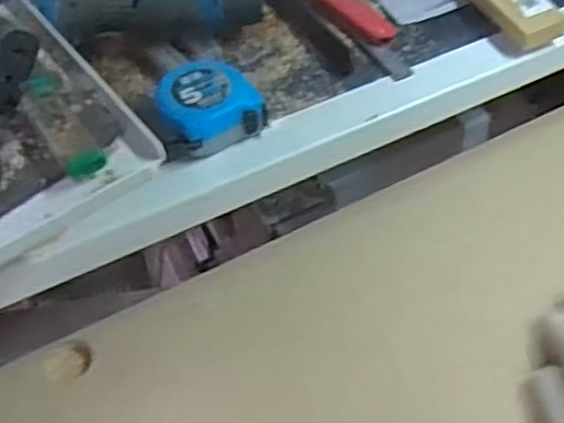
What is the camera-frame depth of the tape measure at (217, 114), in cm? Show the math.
Opposite edges: (161, 125), (254, 85)
Actual size across the view ≈ 7.3 cm
Size in the image = √((254 - 161)² + (125 - 85)²) = 101 px
Focal length ≈ 770 px
Depth = focal length · actual size / size in the image = 770 · 7.3 / 101 = 55.7 cm
